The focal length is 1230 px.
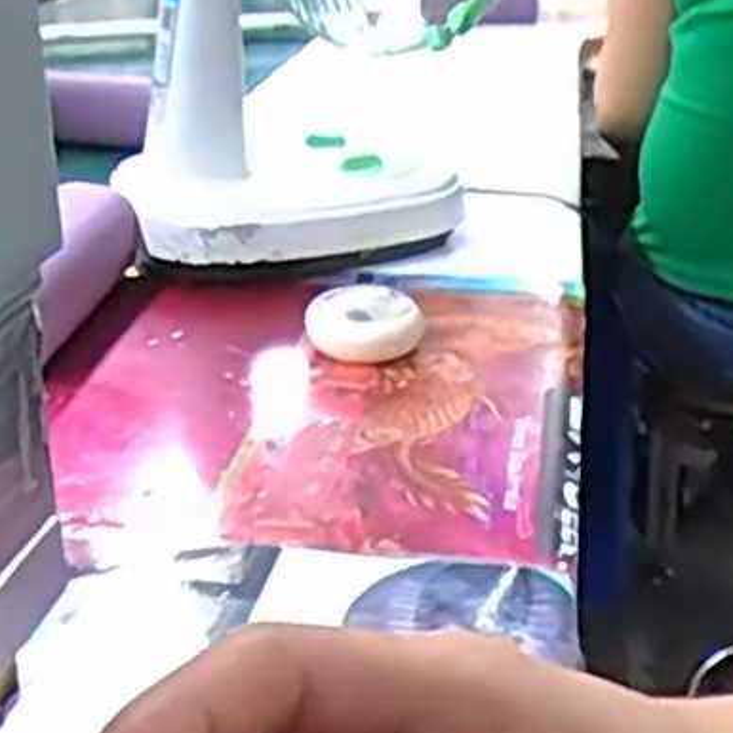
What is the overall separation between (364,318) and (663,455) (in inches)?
46.45

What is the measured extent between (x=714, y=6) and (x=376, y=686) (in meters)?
0.895

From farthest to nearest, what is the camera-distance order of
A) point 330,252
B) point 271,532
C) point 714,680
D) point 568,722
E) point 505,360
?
point 714,680 > point 330,252 > point 505,360 > point 271,532 > point 568,722

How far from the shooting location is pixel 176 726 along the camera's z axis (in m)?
0.170

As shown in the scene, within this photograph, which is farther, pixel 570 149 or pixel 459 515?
pixel 570 149

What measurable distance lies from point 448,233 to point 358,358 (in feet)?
0.630

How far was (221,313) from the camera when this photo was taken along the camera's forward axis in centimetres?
76.7

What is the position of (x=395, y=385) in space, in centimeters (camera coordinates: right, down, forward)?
(1.5, 1.0, 64.8)

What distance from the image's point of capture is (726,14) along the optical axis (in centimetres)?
97.0

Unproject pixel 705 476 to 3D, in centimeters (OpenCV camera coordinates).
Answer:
(49.5, 16.1, 181.0)

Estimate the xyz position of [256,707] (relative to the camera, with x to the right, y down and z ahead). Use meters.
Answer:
(-0.016, 0.049, 0.178)

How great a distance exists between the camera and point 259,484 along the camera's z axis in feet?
1.813

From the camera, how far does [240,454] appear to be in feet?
1.911

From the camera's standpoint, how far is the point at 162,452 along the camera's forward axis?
0.573 m

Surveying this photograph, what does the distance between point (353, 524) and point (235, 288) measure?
0.295 meters

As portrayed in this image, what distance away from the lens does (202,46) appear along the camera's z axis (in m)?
0.771

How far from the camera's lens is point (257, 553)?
0.500 m

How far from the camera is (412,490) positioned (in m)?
0.549

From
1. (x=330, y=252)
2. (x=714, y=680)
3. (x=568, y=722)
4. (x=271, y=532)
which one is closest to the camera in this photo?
(x=568, y=722)

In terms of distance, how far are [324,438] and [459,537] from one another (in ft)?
0.354

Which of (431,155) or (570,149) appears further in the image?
(570,149)

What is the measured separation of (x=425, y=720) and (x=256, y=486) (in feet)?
1.190

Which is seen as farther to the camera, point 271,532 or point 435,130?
point 435,130
